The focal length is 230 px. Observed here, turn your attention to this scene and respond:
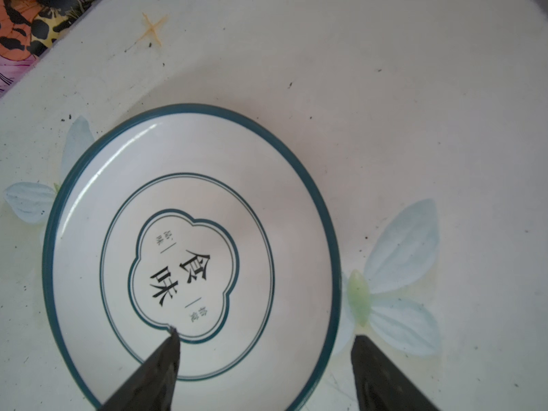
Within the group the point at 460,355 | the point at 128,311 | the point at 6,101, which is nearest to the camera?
the point at 460,355

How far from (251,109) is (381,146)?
9.0 centimetres

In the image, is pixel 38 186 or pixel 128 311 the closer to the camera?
pixel 128 311

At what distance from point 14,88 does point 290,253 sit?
28.3 centimetres

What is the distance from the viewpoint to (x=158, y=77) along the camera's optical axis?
181 millimetres

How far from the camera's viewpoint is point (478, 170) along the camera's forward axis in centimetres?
14.0

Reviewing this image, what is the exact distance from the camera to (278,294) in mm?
146

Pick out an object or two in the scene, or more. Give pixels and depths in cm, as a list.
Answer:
- top plate (192, 232): 15.5 cm

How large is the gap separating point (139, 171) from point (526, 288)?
9.60 inches

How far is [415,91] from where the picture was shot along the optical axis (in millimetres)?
149

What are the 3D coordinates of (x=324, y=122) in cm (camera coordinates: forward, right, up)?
(15.7, 3.3, 5.1)

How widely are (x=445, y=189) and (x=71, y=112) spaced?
0.937ft

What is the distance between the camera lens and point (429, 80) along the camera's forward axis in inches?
5.85

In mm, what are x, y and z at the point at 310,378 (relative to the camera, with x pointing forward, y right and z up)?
(135, 22, -98)

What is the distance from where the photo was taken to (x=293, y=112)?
16.1 cm

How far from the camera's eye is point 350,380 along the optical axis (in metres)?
0.142

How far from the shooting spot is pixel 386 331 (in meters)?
0.141

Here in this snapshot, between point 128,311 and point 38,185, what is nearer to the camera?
point 128,311
